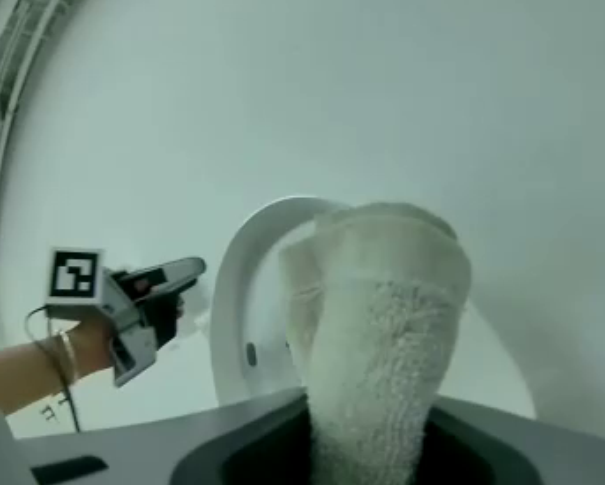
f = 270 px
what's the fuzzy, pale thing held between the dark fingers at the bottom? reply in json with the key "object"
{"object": "towel"}
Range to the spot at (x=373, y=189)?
0.454 m.
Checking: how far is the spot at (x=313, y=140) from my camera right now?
0.502 m.
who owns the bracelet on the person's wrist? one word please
unknown
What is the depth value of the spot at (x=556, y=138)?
0.303 m.
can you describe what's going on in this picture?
a gripper in the foreground is holding a folded, pale towel in front of a round white object. on the left, someone's hand is working another gripper that has a black and white square marker on it. the background is mostly a plain pale surface, and the whole picture has a greenish tint.
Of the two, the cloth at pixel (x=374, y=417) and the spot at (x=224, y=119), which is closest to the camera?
The cloth at pixel (x=374, y=417).
